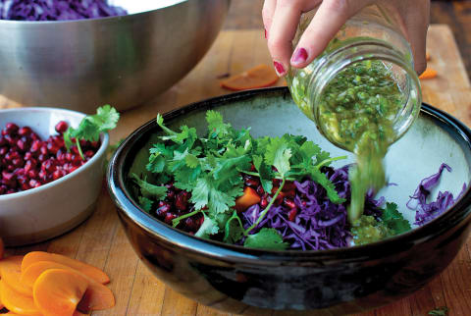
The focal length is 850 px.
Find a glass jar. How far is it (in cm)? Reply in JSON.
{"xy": [345, 60], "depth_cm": 52.6}
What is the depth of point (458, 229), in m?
0.506
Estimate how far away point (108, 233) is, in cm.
66.2
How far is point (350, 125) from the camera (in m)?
0.551
